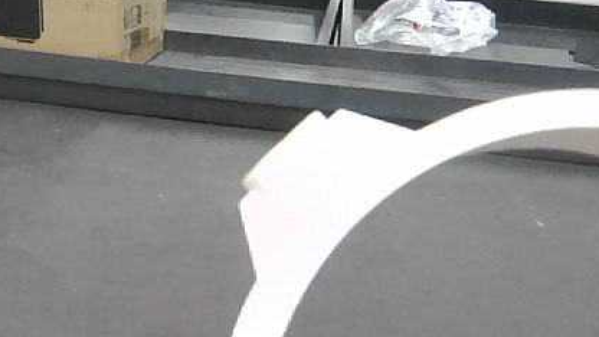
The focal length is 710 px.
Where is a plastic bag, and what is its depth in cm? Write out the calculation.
Pixel: (449, 30)
Edges: (373, 13), (494, 27)
Size in pixels = sqrt((494 - 373)**2 + (27 - 13)**2) = 122 px
True size ~ 27.6 cm
Depth = focal length * true size / size in pixels = 710 * 27.6 / 122 = 160.6 cm
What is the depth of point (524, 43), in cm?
161.5
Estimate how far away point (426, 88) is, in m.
1.162
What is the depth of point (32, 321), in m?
0.612
